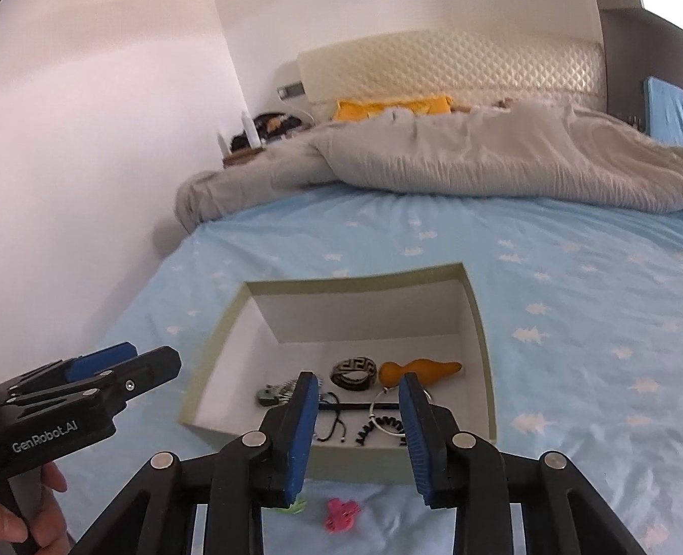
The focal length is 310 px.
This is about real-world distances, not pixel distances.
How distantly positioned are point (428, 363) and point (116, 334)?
0.62 meters

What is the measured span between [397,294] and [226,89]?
189.0cm

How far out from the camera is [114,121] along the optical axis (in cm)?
90.6

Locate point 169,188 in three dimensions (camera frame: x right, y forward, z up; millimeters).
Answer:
(-800, 1247, 424)

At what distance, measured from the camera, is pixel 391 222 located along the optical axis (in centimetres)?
59.1

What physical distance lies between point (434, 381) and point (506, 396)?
3.08 inches

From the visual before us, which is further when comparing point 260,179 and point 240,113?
point 240,113

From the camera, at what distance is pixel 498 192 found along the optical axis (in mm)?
568

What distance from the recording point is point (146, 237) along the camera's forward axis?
1137mm

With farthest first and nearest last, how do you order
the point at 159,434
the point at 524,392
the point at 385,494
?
1. the point at 159,434
2. the point at 524,392
3. the point at 385,494

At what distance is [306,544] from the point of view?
19.2 centimetres

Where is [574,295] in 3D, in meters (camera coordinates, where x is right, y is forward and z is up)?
(0.316, 0.335, -0.018)

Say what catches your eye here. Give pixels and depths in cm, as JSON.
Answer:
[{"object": "pink clip", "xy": [339, 514], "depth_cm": 20.4}]

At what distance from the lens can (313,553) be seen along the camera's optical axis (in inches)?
7.21

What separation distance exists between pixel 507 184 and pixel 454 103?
1.10 m

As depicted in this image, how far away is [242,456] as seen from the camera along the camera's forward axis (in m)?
0.07

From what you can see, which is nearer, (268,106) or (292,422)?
(292,422)

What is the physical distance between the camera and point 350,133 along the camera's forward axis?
70.6 cm
